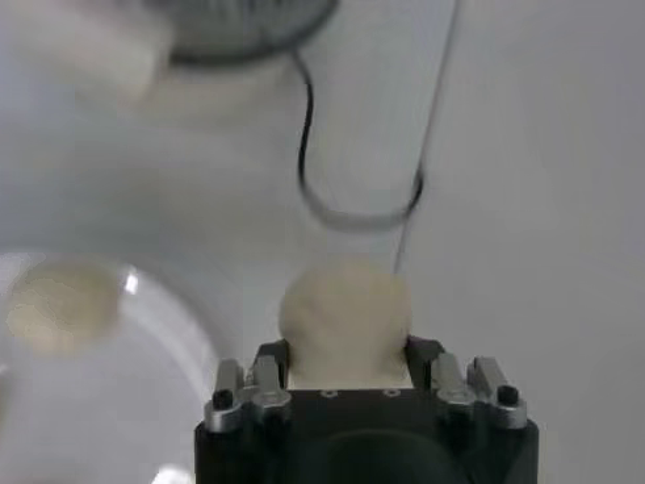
Query: Looking at this photo, what's the depth of the point at <561, 442>? Tell me briefly.
Result: Maybe 60.8 centimeters.
Query: Based on this photo, what's the distance between the point at <25, 355> and the point at <57, 153>? Tell me briefly.
Result: roughly 18.4 centimeters
Query: How far back from the lens is the point at <172, 354>? Tell me briefly.
Result: About 41.7 centimeters.
Query: Depth of the point at <435, 411> from the viewer? Tell me briefly.
Result: 14.9 centimeters, roughly.
